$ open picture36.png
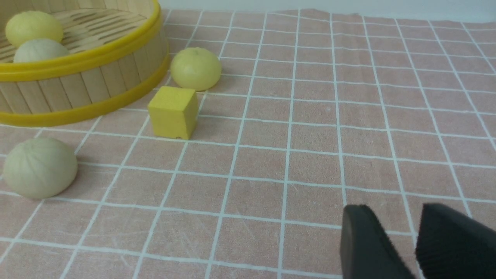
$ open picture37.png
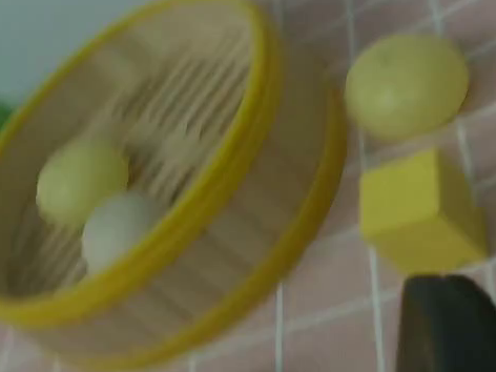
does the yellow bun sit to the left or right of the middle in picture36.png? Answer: left
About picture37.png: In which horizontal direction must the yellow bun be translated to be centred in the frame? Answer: left
